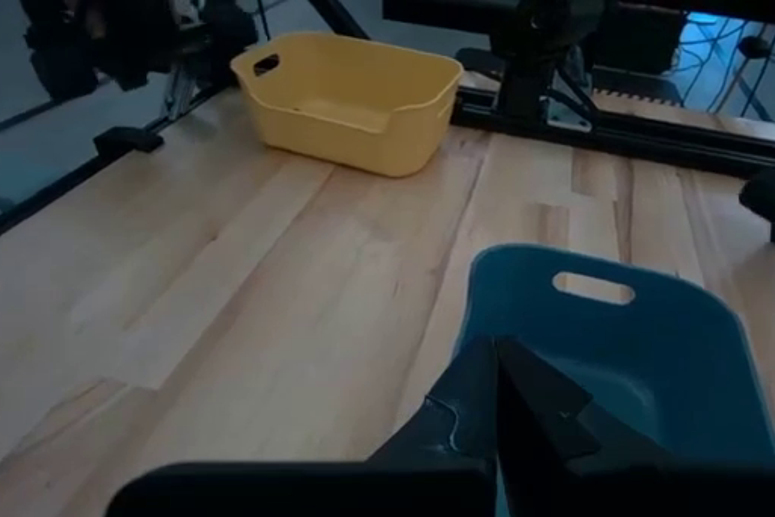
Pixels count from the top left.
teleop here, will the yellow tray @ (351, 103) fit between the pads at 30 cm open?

Yes

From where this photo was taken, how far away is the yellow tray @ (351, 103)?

55.7 cm

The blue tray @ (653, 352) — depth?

29.7 cm

